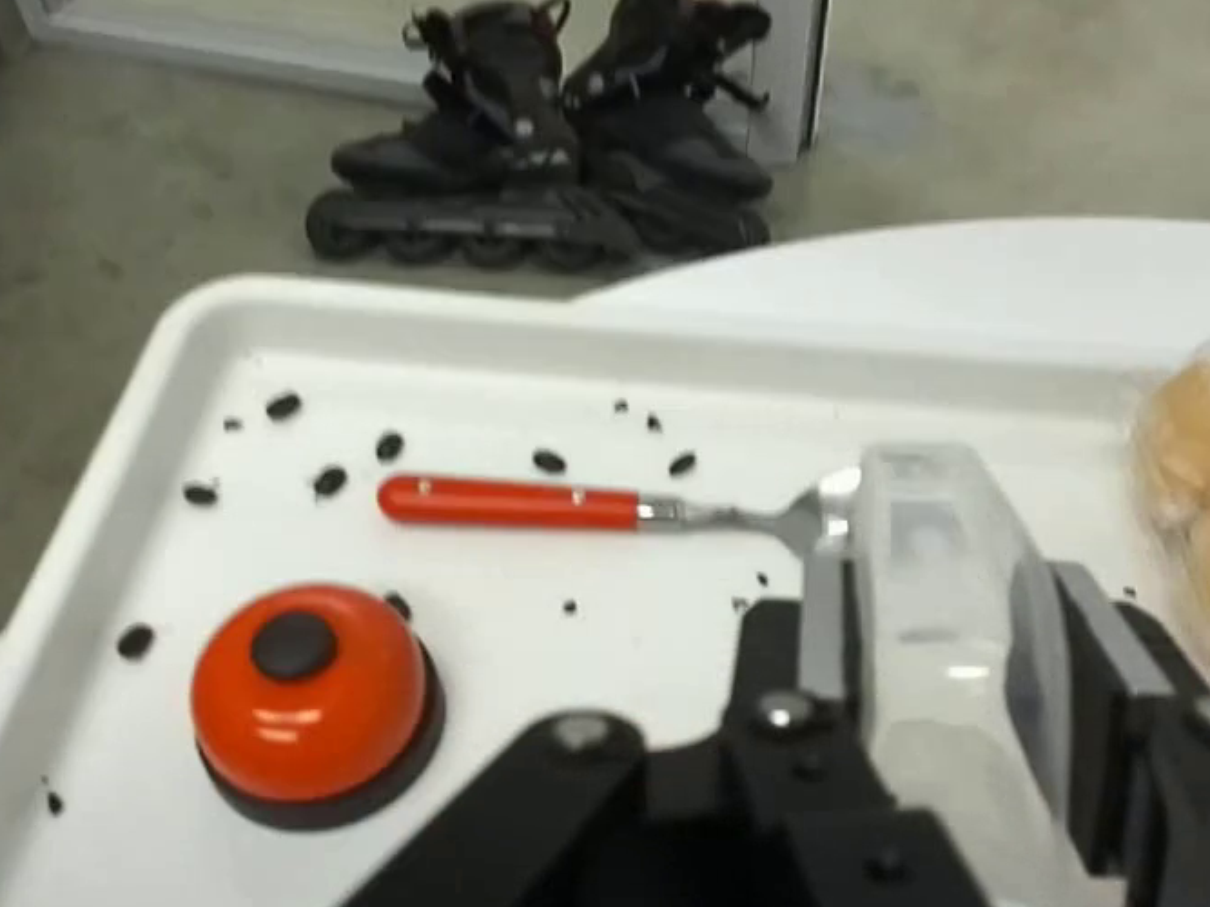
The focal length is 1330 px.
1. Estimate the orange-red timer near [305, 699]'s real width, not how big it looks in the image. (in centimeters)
6.2 cm wide.
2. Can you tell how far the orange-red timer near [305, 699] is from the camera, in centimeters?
It's roughly 35.1 cm from the lens.
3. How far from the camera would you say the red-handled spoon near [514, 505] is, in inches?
The red-handled spoon near [514, 505] sits about 17.0 in away.
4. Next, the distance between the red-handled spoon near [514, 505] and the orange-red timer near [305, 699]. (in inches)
The distance is about 4.2 in.
